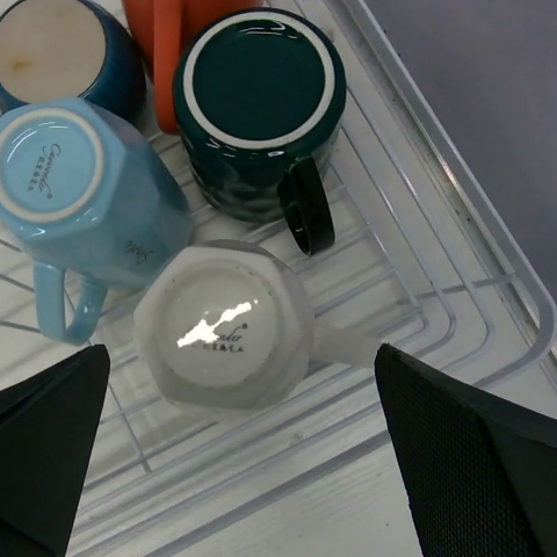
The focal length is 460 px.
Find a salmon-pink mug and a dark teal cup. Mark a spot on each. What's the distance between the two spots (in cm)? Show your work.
Salmon-pink mug: pixel (165, 26), depth ≈ 21.4 cm
Dark teal cup: pixel (260, 81), depth ≈ 20.8 cm
Offset across the image ≈ 5.3 cm
Depth offset = 21.4 - 20.8 = 0.6 cm
Total distance = √(offset across the image² + depth offset²) = √(5.3² + 0.6²) = 5.3 cm
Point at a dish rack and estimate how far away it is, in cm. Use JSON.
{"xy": [425, 272], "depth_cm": 30.1}
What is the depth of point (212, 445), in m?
0.299
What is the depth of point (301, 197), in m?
0.215
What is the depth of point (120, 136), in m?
0.185
